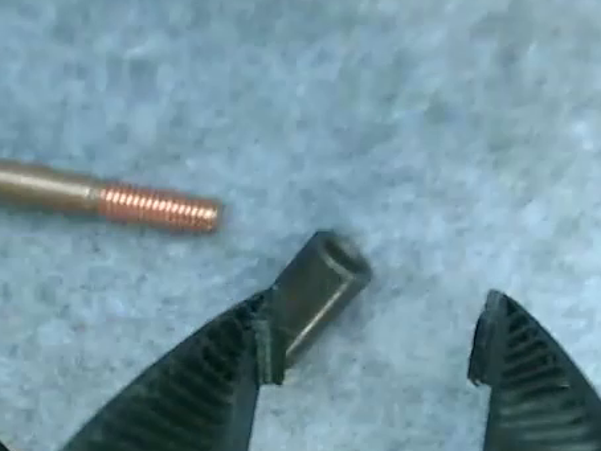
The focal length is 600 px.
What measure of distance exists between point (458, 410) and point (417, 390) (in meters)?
0.014

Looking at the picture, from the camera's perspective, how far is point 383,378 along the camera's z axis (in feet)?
0.544

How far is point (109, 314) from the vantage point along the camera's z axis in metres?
0.163

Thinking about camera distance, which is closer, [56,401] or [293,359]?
[293,359]

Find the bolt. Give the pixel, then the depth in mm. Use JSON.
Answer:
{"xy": [54, 188], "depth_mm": 139}

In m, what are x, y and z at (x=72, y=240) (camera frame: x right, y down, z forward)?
(-0.057, 0.003, 0.154)

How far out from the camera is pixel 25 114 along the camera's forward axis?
5.52 inches

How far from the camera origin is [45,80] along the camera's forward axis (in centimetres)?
13.6

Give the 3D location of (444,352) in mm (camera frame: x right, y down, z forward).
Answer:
(39, 34, 161)

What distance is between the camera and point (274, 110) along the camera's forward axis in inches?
5.34

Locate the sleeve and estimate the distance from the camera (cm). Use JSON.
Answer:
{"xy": [318, 295], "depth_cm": 14.0}

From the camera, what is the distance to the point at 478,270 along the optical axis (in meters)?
0.150

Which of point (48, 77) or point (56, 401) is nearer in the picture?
point (48, 77)

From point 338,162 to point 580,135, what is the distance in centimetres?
5.6

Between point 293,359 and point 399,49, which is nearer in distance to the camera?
point 399,49

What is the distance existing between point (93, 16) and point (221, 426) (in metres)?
0.090

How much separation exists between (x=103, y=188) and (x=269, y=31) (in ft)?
0.172

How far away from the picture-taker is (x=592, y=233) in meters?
0.143

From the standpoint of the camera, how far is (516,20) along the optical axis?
123 millimetres
